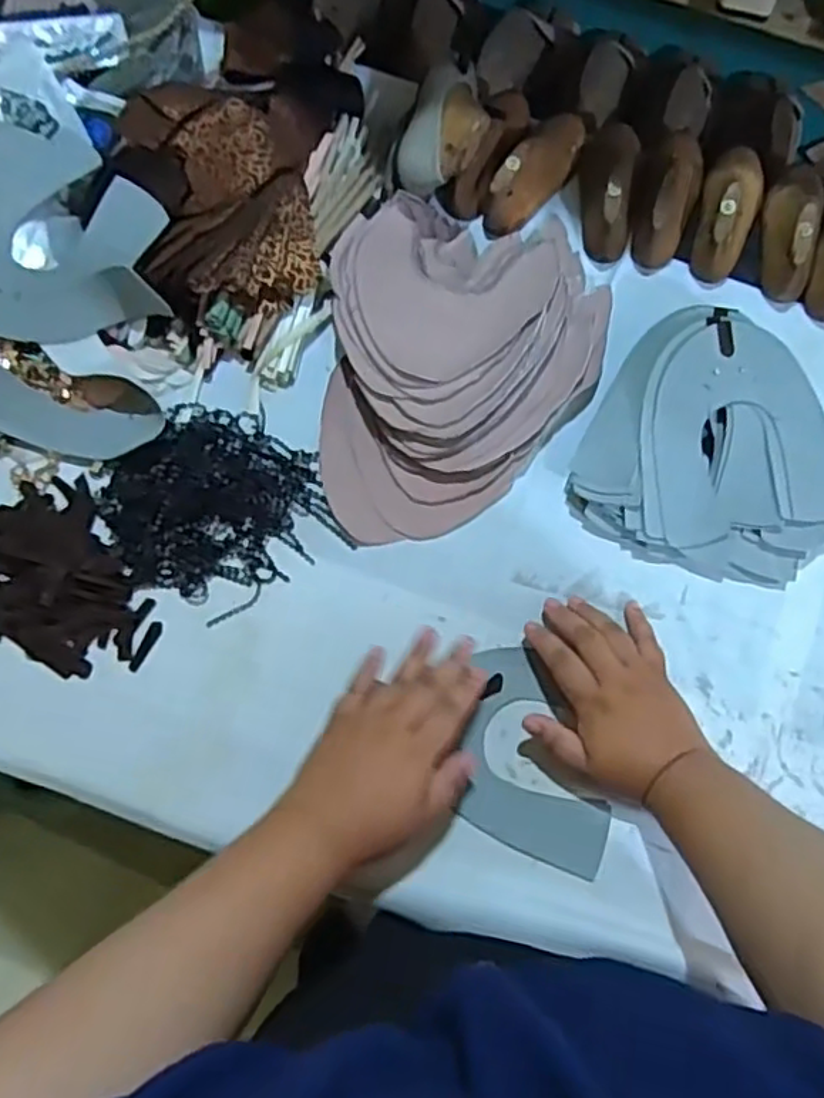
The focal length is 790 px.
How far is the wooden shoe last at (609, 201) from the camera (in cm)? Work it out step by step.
Edges: (615, 120), (595, 261)
Real size ≈ 12.5 cm
Size in pixels = √((615 - 595)² + (261 - 120)²) = 142 px
Depth = focal length × real size / size in pixels = 790 × 12.5 / 142 = 69.5 cm
